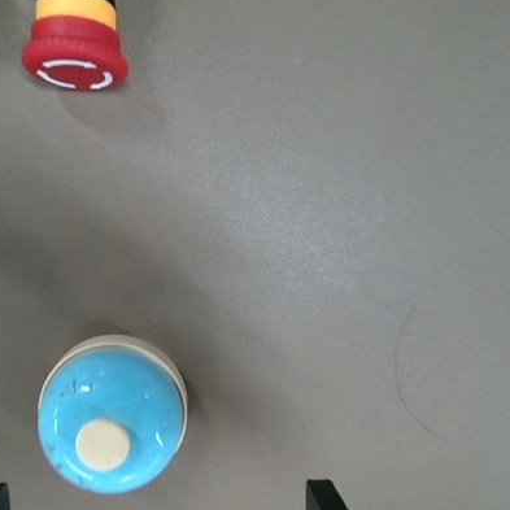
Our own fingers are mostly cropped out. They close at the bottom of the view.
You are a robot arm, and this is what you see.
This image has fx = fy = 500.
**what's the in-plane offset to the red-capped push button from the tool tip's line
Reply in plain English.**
It needs 2.9cm left and 14.5cm up.

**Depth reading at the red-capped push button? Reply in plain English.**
It's roughly 17.0cm from the lens.

